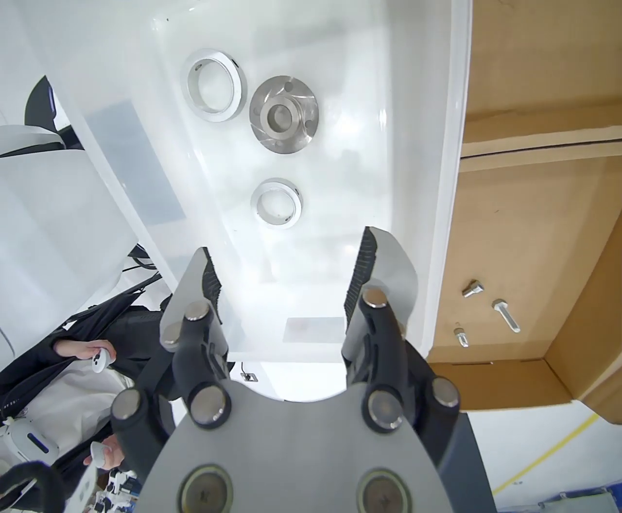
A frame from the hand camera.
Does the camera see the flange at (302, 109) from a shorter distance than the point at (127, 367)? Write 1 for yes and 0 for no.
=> 1
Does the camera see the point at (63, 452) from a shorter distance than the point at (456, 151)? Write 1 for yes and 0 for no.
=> 0
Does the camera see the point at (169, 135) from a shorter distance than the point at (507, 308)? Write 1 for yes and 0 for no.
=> 1
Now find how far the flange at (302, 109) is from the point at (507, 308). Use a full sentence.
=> As the crow flies, the point at (507, 308) to the flange at (302, 109) is 12.4 in.
